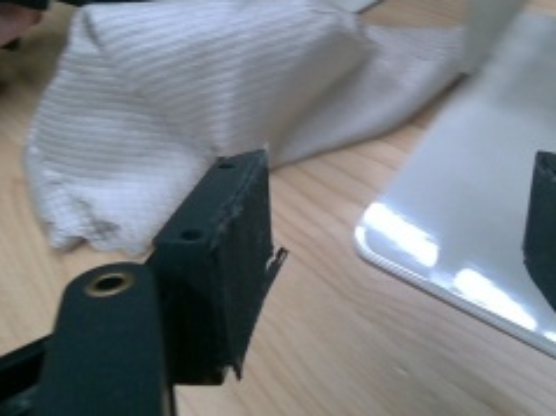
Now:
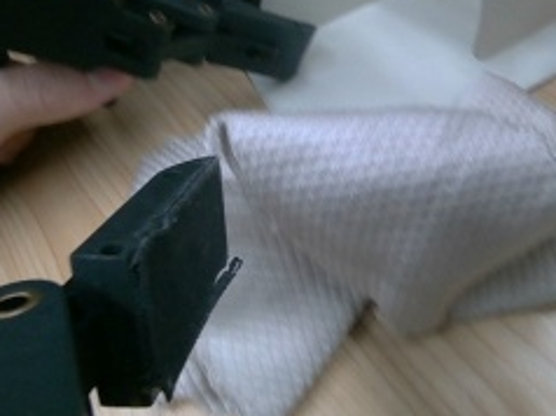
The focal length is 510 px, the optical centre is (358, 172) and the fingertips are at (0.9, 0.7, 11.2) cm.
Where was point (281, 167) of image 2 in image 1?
[130, 36]
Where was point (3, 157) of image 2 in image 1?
out of view
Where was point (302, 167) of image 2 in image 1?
[144, 35]
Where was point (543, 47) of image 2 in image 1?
out of view
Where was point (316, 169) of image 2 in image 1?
[154, 36]
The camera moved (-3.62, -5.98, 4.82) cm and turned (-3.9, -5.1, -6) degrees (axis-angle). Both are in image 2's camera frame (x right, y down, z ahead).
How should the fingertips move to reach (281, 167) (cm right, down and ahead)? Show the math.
Same point in image 1: (130, 36)
Lens distortion: small
Without the rotation = (130, 36) rotated by (3.9, 5.1, 6) degrees = (195, -17)
Shift in y = -17 - 167 = -184 px
Pixels from centre = -17 - 172 = -189 px
Depth = (focal length * move down - pixels from centre * move ahead) / shift = (510 * (-5.98) - (-189) * 4.82) / (-184) = (-3049.8 - (-910.98)) / (-184) = -2138.82 / (-184) = 11.6 cm
Right of the camera = (x - centre x) * depth / focal length = (281 - 358) * 11.6 / 510 = -1.8 cm
Down from the camera = (y - centre y) * depth / focal length = (167 - 172) * 11.6 / 510 = -0.1 cm
From the fingertips = (right, down, depth) - fingertips = (-1.8, -0.1, 11.6) - (0.9, 0.7, 11.2) = (-2.7, -0.8, 0.4) cm
Between the fingers? maybe
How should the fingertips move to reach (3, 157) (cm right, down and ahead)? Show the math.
Same point in image 1: out of view, so can't triangulate
Estimated depth ~ 19.4 cm
Right of the camera ~ -13.7 cm
Down from the camera ~ -0.6 cm
From the fingertips = (right, down, depth) - fingertips = (-13.7, -0.6, 19.4) - (0.9, 0.7, 11.2) = (-14.6, -1.3, 8.2) cm
Between the fingers? no
